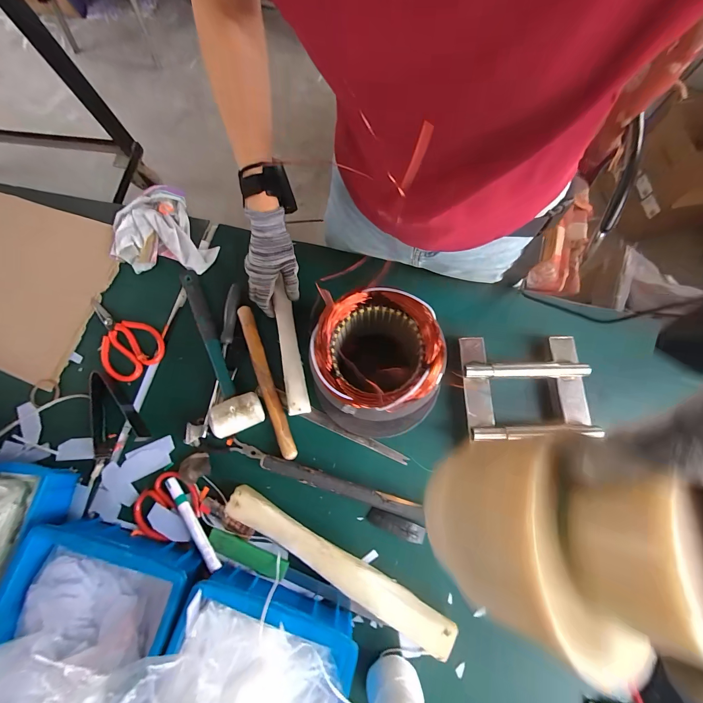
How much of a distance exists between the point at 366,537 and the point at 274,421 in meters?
0.212

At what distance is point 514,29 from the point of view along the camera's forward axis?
169mm

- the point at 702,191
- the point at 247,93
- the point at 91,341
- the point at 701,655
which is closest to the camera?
the point at 701,655

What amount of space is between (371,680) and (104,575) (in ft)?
1.170

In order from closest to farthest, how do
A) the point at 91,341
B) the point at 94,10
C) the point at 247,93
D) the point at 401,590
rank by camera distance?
the point at 247,93 < the point at 401,590 < the point at 91,341 < the point at 94,10

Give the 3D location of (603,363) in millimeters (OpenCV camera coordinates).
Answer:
(443, 21, 542)

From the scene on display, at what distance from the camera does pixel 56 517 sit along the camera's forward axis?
0.431 metres

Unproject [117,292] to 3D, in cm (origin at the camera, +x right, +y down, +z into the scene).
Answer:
(-39.9, -10.1, 52.6)

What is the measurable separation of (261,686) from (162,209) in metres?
0.695

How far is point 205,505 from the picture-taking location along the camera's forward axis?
439 mm

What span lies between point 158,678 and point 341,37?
54.0 centimetres

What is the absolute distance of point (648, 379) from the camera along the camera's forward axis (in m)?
0.490

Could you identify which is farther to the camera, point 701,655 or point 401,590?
point 401,590

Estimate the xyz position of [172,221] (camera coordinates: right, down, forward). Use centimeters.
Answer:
(-31.9, -23.3, 55.0)

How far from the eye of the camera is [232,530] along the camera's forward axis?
1.444ft

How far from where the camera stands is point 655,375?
1.591ft

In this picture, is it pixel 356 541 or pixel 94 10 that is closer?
pixel 356 541

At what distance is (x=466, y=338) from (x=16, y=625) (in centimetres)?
67.4

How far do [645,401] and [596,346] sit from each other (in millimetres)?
116

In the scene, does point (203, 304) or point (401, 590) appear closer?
point (401, 590)

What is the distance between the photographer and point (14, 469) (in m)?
0.427

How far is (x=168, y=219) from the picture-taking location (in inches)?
21.50

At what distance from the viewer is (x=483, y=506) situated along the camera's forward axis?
6.39 inches
